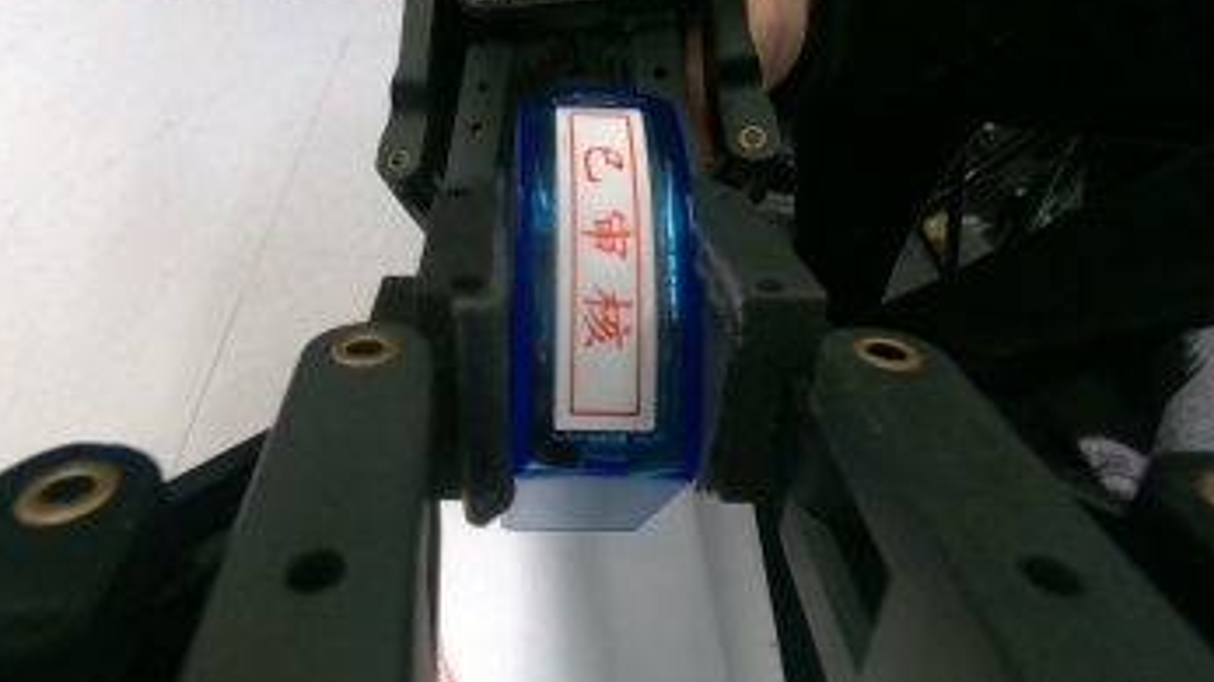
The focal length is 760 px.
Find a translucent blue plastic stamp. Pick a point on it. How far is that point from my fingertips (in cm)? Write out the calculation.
Where the fingertips would meet: at (565, 278), depth ~ 10.8 cm
Translucent blue plastic stamp: at (607, 320), depth ~ 9.8 cm
Ahead = object depth - fingertip depth = 9.8 - 10.8 = -1.0 cm
Right of the fingertips ~ 0.5 cm
Down from the fingertips ~ 0.6 cm
Straight-line distance = sqrt(ahead**2 + right**2 + down**2) = sqrt((-1.0)**2 + 0.5**2 + 0.6**2) = 1.3 cm
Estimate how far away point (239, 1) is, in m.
0.47
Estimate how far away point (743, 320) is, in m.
0.09
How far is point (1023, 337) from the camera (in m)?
0.34
